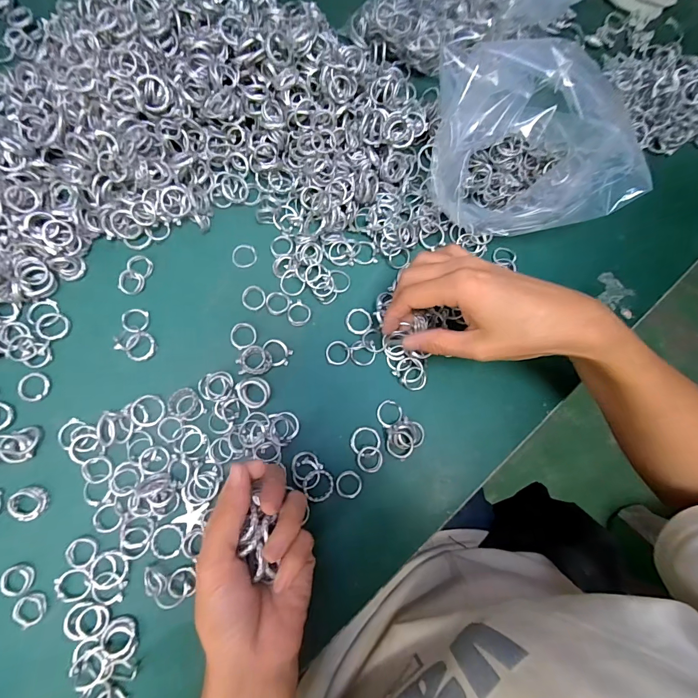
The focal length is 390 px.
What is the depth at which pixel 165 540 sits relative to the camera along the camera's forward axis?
29.1 centimetres

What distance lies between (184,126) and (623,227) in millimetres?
398

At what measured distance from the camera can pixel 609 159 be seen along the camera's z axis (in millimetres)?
318

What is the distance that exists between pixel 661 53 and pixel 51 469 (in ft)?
2.22

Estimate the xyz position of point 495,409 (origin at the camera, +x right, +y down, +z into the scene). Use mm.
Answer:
(123, 51, 328)

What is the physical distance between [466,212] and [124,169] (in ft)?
0.94

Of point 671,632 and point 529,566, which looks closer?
point 671,632

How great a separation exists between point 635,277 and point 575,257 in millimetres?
54

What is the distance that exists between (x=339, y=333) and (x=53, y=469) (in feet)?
0.79

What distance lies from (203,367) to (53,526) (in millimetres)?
156

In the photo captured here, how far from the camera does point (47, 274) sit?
0.32 m

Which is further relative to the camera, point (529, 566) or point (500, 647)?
point (529, 566)

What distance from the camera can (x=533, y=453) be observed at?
1115 mm

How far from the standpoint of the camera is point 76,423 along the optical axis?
30.3cm

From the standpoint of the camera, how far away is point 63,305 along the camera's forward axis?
320 millimetres

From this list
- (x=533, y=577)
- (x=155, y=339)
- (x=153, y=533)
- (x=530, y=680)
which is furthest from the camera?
(x=533, y=577)

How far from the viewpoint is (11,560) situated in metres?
0.28

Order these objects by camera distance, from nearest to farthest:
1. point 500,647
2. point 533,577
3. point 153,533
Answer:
point 500,647
point 153,533
point 533,577

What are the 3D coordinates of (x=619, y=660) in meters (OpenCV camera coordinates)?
(0.125, 0.144, 0.181)

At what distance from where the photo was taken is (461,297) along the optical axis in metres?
0.24

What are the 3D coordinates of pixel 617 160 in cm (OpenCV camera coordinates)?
(21.4, -15.0, 31.3)

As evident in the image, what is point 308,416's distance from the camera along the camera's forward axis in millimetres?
317

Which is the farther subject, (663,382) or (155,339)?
(155,339)
